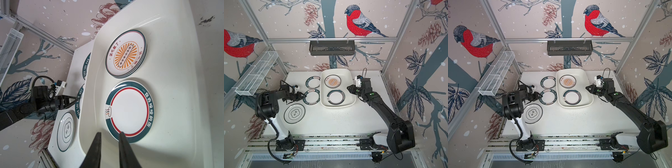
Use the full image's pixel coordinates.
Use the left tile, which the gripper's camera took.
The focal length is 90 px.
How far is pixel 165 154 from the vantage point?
0.224 m

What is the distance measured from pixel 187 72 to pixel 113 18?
1.017ft

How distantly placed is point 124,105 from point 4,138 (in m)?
0.730

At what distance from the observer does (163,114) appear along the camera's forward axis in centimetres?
24.9

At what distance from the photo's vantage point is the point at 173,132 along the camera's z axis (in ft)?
0.737

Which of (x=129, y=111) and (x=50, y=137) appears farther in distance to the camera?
(x=50, y=137)

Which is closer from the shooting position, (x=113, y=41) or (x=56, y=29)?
(x=113, y=41)

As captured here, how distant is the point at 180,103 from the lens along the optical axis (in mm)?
231

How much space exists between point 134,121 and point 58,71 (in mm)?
708

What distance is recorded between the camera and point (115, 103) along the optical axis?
349 mm

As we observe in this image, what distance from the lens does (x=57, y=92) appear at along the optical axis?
1.561ft

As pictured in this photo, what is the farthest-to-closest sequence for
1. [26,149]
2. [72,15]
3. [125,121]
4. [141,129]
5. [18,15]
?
[26,149]
[18,15]
[72,15]
[125,121]
[141,129]

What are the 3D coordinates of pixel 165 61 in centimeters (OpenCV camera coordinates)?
(15.6, -6.1, 27.8)

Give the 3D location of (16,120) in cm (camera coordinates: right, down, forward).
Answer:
(-38.7, 13.7, 37.3)

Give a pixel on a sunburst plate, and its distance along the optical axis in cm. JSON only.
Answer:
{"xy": [126, 54], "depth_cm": 36.4}

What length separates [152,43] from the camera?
322 millimetres

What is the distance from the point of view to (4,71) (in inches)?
19.93

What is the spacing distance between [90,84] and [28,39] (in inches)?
23.54
